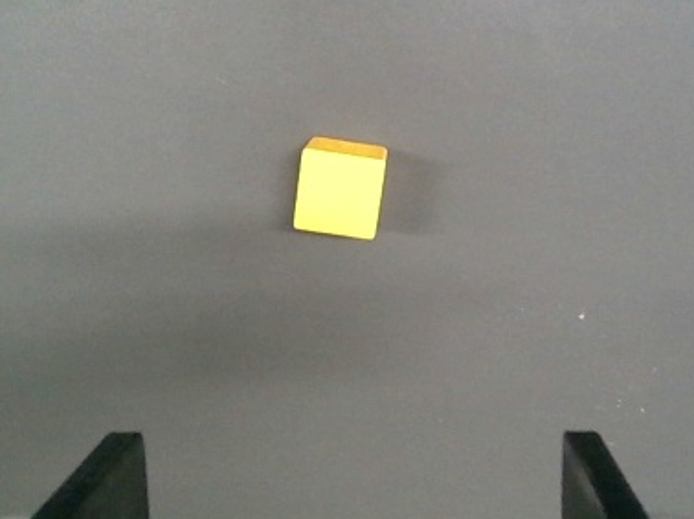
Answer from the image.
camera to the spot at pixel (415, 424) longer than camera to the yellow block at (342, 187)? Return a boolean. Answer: True
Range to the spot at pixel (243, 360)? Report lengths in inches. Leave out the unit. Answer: 20.3
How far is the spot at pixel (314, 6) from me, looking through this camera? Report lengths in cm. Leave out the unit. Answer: 43.8
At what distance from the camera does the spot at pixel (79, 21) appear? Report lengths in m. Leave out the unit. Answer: 0.449
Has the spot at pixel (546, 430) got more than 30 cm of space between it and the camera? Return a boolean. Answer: True
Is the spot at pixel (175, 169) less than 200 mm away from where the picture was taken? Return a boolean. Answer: False
